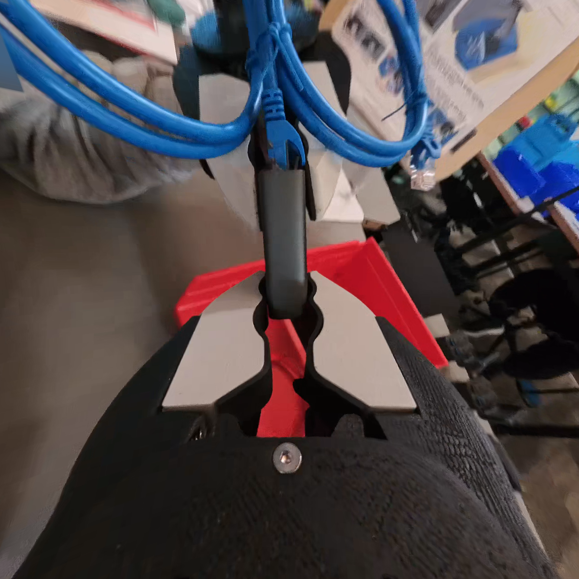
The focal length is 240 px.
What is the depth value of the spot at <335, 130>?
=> About 3.9 in from the camera.
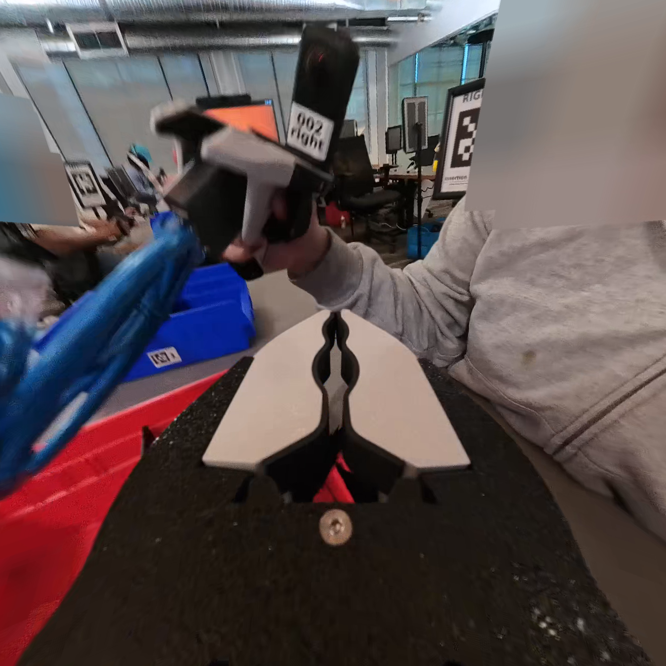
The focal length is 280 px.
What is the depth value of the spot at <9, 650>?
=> About 8.0 in from the camera.
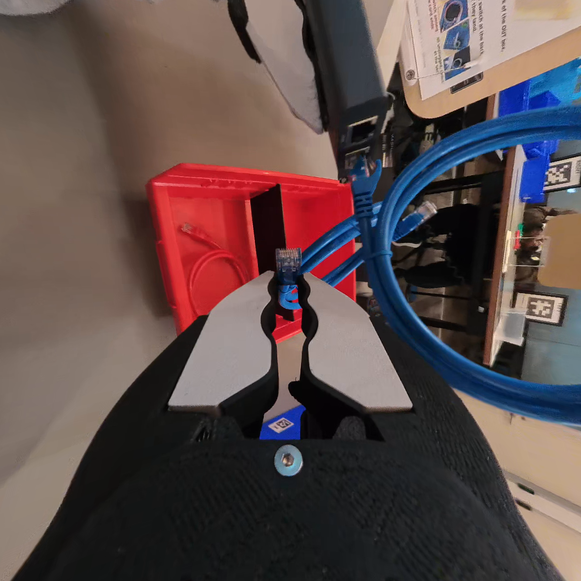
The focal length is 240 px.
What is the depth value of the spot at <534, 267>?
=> About 49.4 in from the camera.
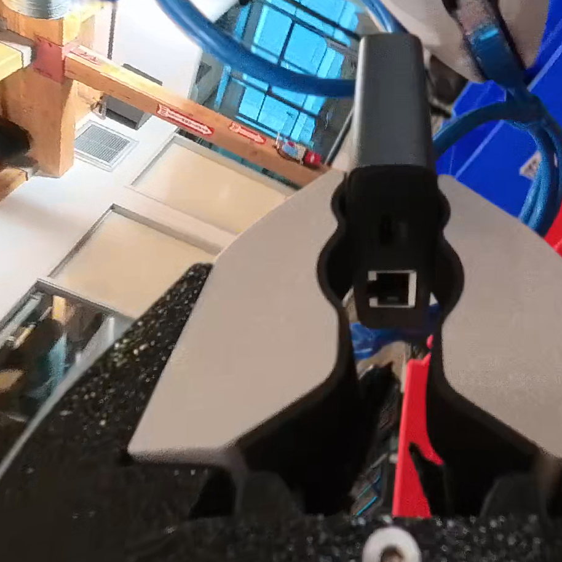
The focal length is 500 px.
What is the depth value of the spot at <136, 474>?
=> About 2.7 in from the camera.
